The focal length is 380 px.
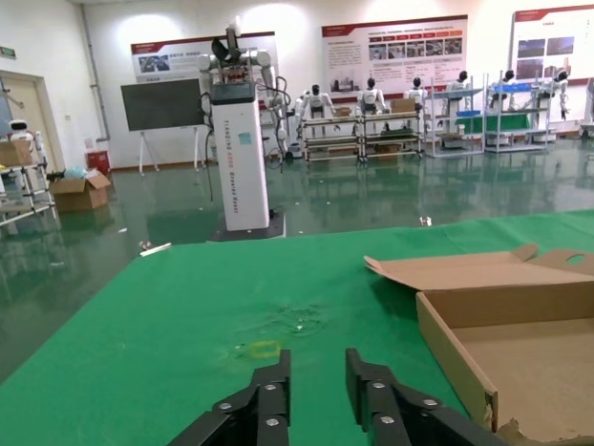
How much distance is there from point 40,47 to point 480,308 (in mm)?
6912

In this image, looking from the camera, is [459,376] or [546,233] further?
[546,233]

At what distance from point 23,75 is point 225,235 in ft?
15.252

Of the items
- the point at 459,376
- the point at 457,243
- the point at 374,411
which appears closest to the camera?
the point at 374,411

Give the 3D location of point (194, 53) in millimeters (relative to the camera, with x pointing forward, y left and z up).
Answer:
(6156, 1706, 2810)

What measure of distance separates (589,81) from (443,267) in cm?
743.4

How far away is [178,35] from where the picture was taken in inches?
241.20

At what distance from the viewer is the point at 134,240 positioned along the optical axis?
338.2 centimetres

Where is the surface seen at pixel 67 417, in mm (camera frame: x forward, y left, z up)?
(412, 258, -218)

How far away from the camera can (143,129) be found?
20.587 feet

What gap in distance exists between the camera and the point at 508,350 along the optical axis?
45.8 cm

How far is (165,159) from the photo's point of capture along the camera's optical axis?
6552 mm

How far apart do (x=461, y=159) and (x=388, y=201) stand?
215.6cm

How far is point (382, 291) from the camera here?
63.5 centimetres

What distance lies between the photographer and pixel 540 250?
2.446 feet

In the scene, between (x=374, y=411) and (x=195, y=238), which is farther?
(x=195, y=238)

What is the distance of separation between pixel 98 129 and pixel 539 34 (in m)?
7.601

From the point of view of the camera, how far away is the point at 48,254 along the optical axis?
10.439 feet

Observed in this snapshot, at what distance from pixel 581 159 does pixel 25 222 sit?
6793mm

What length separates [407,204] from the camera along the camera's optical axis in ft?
11.891

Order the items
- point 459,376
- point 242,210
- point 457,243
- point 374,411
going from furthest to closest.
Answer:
point 242,210 > point 457,243 > point 459,376 > point 374,411

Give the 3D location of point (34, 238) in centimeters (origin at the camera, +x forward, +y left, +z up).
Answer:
(358.7, 256.1, -14.9)

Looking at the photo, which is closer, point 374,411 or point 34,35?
point 374,411
